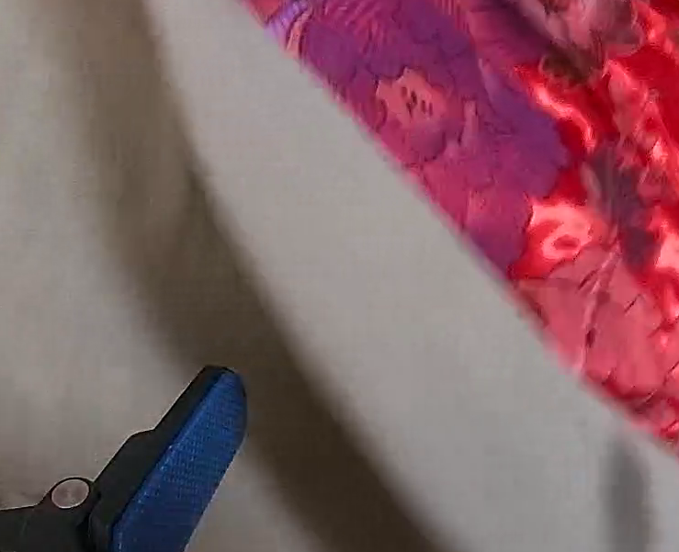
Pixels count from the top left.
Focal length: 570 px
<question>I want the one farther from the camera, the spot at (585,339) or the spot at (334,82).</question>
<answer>The spot at (585,339) is further.</answer>
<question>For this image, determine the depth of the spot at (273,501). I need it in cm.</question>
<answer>Around 14.7 cm.</answer>
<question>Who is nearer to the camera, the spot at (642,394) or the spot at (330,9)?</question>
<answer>The spot at (330,9), I think.</answer>
